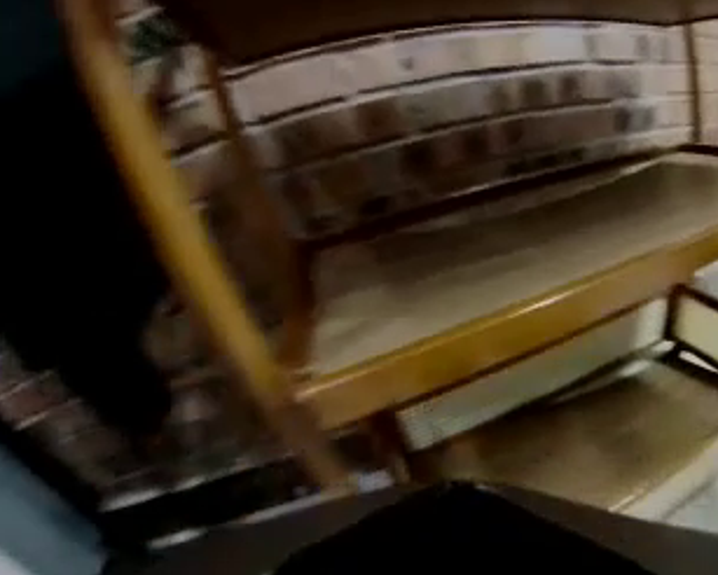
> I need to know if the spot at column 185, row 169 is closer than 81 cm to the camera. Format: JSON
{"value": true}
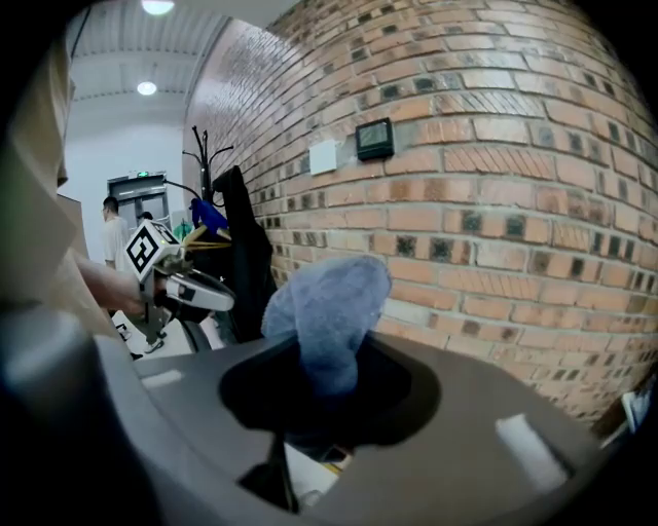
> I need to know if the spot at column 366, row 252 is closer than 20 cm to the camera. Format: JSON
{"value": false}
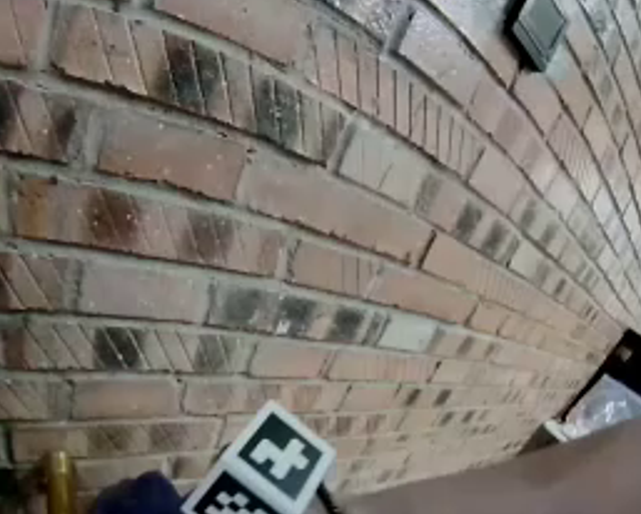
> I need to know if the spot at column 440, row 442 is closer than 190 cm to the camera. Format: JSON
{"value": true}
